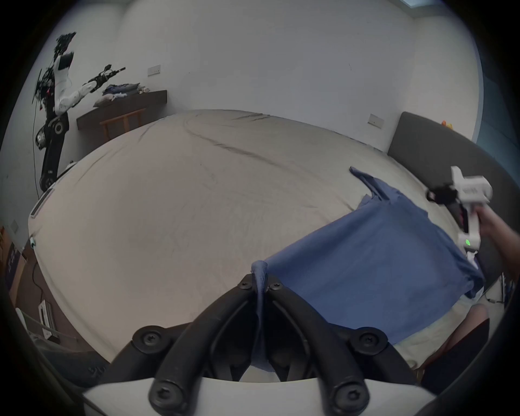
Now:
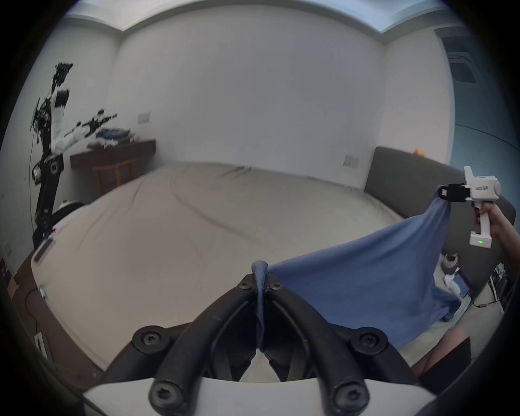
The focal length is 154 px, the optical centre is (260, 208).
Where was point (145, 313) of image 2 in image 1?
[128, 244]
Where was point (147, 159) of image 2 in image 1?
[158, 108]
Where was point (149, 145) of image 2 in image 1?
[161, 96]
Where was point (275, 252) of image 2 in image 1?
[302, 182]
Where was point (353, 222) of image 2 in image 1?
[380, 175]
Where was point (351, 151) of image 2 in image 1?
[376, 110]
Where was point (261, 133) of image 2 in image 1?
[282, 81]
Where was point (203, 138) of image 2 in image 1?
[218, 85]
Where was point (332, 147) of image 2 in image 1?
[357, 103]
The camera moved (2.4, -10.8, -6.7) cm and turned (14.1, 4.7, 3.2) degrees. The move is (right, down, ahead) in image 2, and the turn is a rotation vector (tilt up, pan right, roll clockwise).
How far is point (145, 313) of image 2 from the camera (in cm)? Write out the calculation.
In image 1: (128, 244)
Lens distortion: too large to triangulate
Depth ~ 20.4 cm
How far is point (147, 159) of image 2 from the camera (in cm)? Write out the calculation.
In image 1: (158, 108)
Lens distortion: too large to triangulate
Depth ~ 132.9 cm
